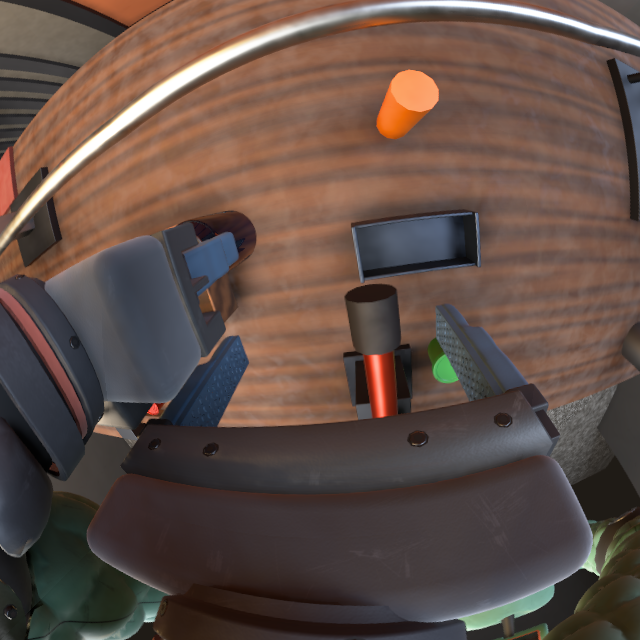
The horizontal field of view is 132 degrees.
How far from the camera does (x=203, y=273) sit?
12.6cm

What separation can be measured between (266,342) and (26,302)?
458 mm

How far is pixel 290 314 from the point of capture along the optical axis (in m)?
0.471

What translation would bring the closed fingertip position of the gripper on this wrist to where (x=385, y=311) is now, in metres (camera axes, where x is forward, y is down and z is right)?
(0.114, -0.017, 0.055)

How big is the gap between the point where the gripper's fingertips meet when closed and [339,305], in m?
0.306

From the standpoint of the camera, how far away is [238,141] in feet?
1.152

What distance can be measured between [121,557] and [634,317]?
921mm

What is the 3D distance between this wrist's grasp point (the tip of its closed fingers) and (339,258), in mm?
289

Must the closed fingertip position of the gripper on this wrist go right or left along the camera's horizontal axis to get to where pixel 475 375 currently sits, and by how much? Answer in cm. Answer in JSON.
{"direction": "right", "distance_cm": 4.8}

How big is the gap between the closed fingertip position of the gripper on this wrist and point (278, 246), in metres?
0.306

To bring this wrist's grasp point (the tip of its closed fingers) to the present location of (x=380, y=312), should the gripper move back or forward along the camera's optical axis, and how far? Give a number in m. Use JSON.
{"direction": "forward", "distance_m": 0.114}

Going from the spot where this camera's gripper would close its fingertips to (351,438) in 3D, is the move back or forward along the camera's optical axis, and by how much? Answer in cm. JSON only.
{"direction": "back", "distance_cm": 9.4}

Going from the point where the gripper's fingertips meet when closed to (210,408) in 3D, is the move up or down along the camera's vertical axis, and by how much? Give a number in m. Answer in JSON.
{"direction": "down", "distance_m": 0.031}

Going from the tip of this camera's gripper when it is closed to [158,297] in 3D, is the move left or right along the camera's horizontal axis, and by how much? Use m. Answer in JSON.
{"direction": "left", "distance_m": 0.055}

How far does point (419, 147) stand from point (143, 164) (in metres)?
0.462

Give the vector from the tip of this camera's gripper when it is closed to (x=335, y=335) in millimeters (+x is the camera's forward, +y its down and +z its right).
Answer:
(328, 18, 18)

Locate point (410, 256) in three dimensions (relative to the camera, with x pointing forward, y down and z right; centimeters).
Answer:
(39.9, -9.7, 13.8)

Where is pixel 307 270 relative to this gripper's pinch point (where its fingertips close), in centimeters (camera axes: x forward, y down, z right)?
(28.2, -8.8, -2.9)

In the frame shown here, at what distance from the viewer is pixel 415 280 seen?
1.387 ft

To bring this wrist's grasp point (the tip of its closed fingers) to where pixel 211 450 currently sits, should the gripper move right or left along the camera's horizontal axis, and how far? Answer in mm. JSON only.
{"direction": "left", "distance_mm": 37}
